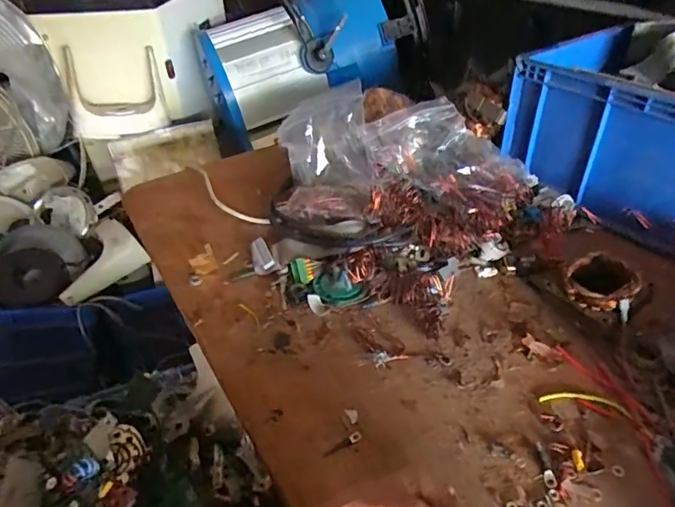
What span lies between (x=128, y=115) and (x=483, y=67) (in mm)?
855

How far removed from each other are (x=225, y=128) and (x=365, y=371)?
3.190 feet

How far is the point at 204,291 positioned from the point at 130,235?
2.101 ft

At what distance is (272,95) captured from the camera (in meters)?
1.153

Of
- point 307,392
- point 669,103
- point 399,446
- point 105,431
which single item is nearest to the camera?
point 399,446

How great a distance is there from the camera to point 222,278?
618 mm

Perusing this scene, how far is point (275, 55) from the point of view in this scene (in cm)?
110.9

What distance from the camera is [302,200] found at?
2.225ft

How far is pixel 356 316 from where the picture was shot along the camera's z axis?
541 millimetres

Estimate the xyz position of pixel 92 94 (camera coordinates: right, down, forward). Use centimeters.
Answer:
(-61.5, -40.0, 123.0)

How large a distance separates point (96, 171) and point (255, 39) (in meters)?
0.621

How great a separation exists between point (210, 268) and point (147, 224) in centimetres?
13.0

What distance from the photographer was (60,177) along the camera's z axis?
1.250 metres

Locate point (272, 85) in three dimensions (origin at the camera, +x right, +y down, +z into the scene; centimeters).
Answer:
(-15.4, -39.6, 114.8)

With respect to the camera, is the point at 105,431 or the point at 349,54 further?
the point at 349,54

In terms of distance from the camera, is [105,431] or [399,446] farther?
[105,431]

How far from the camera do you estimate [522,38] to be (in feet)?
3.562

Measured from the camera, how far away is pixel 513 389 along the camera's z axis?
0.472 m

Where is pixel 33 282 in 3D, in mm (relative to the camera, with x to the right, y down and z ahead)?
(-667, 63, 1073)

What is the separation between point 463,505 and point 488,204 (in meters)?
0.406

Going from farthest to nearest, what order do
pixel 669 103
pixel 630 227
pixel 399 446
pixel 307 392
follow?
pixel 630 227
pixel 669 103
pixel 307 392
pixel 399 446

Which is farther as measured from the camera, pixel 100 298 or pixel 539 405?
pixel 100 298

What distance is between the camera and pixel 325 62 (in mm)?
1088
